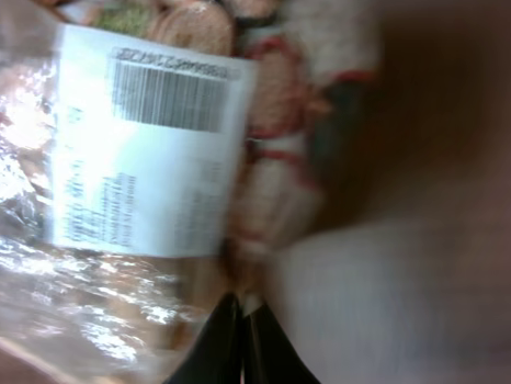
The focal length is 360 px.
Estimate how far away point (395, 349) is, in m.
0.11
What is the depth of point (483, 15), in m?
0.08
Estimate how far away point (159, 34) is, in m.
0.09
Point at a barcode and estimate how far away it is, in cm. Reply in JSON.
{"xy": [162, 98], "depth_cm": 8.3}
